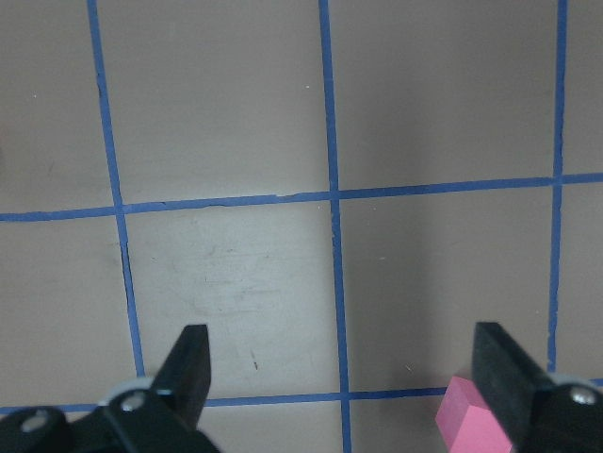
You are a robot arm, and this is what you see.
What's the z-distance of the pink cube from the camera? approximately 44.8 cm
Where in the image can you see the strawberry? not found
How far is the point at [200, 149] from the point at [437, 310]? approximately 31.8 cm
Guess how far the point at [266, 130] is from the lens. approximately 46.9 cm
